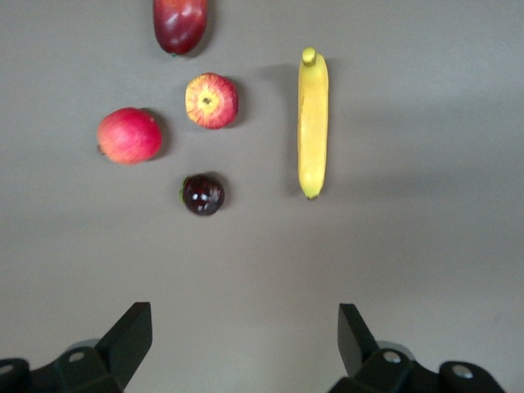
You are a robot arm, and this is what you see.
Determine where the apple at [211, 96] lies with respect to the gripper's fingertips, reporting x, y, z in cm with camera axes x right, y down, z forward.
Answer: (-5.4, -18.9, 22.3)
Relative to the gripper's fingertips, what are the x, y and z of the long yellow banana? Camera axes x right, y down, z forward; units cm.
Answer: (7.0, -20.4, 21.8)
